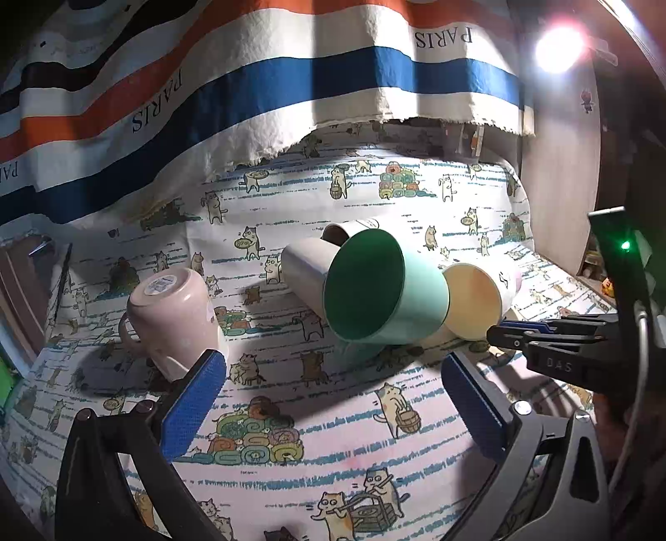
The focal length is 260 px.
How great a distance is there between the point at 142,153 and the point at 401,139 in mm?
501

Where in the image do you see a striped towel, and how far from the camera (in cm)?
(250, 83), 20.2 cm

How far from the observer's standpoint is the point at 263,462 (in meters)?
0.14

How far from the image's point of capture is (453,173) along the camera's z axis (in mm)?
397

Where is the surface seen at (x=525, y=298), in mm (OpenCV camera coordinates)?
(273, 29, 283)

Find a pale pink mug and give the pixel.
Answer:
(171, 316)

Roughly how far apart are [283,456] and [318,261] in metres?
0.19

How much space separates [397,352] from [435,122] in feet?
1.79

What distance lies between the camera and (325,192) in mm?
374

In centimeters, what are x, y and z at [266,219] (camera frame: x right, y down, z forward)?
(-9.9, -8.9, 37.2)

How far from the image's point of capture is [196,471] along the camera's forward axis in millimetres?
129

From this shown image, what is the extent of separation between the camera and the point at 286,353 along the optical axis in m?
0.24

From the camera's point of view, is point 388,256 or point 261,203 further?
point 261,203

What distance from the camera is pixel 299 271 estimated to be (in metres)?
0.29

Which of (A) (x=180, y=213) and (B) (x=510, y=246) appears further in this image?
(B) (x=510, y=246)

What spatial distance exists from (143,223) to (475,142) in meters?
0.59

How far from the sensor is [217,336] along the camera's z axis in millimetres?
220

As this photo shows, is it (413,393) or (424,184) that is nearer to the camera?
(413,393)

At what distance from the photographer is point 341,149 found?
1.440ft
